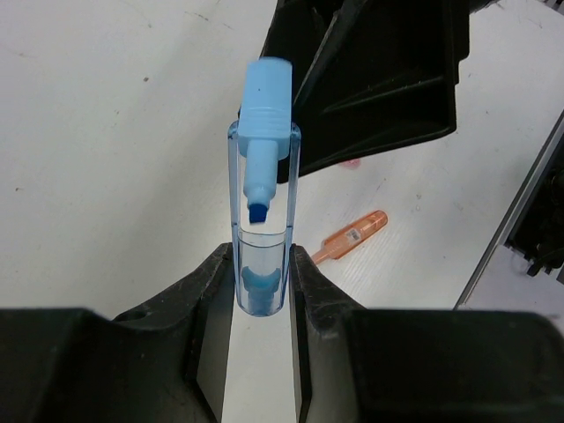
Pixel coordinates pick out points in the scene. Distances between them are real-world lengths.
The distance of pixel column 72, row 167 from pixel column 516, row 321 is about 48.1 centimetres.
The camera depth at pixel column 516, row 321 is 3.3 centimetres.
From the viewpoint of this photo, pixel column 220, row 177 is 42.9 centimetres away.
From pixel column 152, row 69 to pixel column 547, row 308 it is 58.5 centimetres.
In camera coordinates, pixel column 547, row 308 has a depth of 42.8 centimetres.
